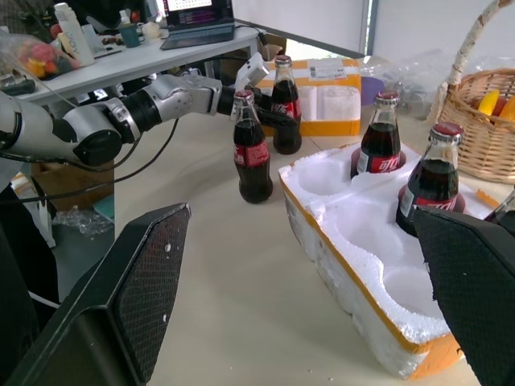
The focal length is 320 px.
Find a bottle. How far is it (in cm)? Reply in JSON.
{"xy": [251, 149], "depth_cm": 44.2}
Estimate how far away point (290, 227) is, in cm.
46.3
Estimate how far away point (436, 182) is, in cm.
29.3
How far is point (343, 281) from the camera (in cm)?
30.7
